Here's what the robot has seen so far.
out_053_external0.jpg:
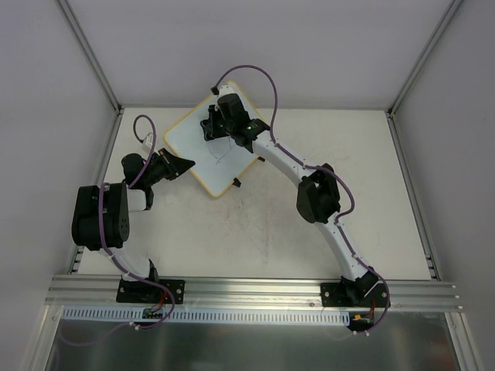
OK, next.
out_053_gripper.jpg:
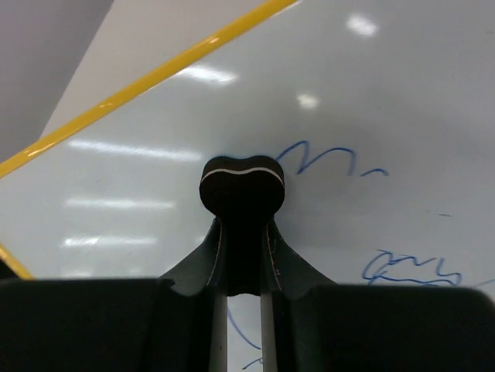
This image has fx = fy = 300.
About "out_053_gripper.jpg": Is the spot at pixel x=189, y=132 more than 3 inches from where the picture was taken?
Yes.

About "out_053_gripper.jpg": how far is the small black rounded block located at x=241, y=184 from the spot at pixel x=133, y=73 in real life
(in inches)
roughly 13.8 inches

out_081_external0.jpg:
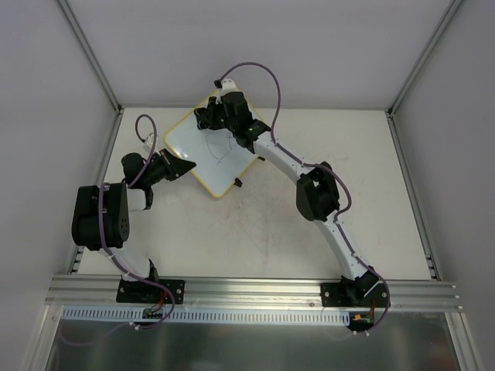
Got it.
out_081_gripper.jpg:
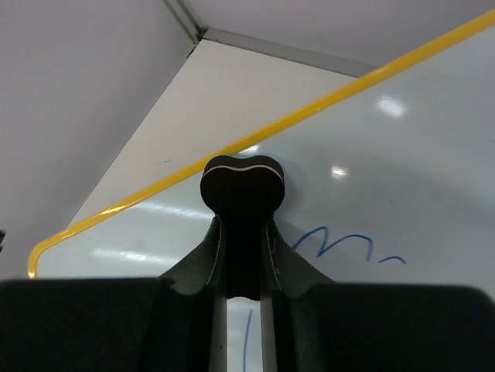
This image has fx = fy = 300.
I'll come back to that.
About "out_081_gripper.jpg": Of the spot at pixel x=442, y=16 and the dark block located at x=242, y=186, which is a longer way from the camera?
The spot at pixel x=442, y=16.

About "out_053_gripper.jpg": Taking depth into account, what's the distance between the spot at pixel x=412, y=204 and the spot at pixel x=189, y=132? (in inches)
My estimate is 5.1 inches.

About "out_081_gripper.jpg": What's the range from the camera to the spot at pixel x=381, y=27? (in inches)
Roughly 13.0 inches.

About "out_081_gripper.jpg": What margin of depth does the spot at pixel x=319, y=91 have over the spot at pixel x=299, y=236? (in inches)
The spot at pixel x=319, y=91 is farther by 8.8 inches.

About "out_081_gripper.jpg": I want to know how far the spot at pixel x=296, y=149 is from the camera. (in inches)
Somewhere near 6.0 inches.

